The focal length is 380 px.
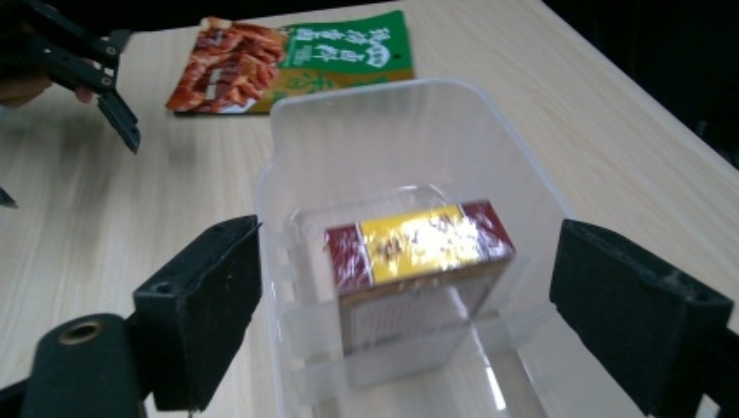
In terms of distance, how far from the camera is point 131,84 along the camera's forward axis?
1.222 ft

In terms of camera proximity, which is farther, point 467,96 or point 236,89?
point 236,89

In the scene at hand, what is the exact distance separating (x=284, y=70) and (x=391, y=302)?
30.9 cm

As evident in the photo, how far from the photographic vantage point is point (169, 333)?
6.1 centimetres

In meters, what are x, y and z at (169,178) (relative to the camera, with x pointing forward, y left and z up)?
(0.301, 0.159, 0.024)

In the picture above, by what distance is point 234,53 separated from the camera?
0.391m

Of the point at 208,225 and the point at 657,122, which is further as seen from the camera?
the point at 657,122

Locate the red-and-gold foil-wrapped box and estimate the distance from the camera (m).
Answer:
(419, 262), 0.116 m

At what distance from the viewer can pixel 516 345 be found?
216mm

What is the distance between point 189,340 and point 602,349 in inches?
3.21

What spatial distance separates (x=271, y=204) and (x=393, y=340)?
127 millimetres

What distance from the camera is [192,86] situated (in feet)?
1.186

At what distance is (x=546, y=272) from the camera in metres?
0.191

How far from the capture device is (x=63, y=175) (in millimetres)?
301

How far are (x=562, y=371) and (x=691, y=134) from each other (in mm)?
287

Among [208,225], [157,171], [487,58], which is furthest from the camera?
[487,58]

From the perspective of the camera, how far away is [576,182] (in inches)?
12.06

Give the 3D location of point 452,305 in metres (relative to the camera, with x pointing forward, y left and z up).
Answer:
(0.140, -0.031, -0.036)
